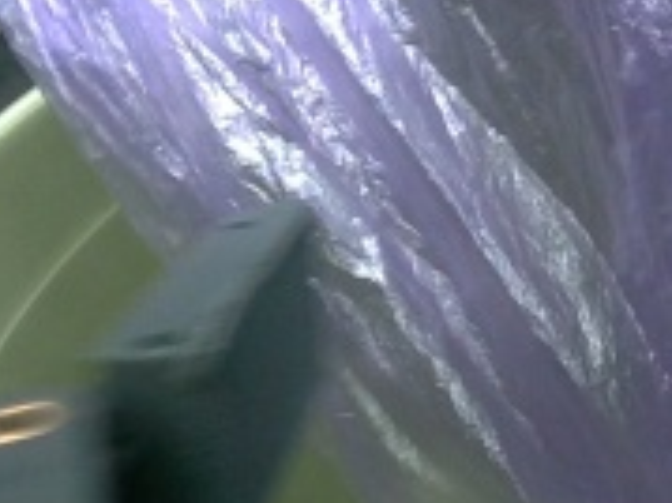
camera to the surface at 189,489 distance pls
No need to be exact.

8 cm

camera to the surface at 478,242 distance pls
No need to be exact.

10 cm

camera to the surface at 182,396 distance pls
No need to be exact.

7 cm

